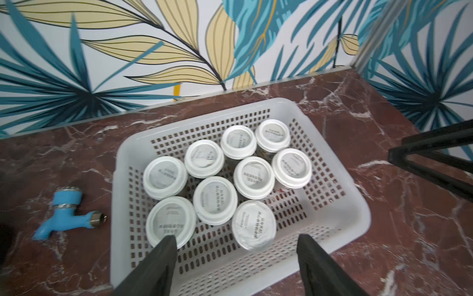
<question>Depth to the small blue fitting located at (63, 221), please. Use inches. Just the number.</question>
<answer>11.6</answer>
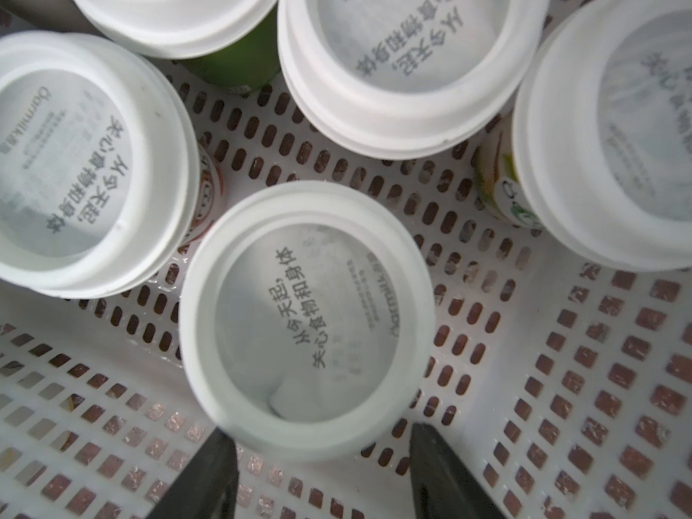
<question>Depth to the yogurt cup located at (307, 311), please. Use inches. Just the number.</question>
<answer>3.8</answer>
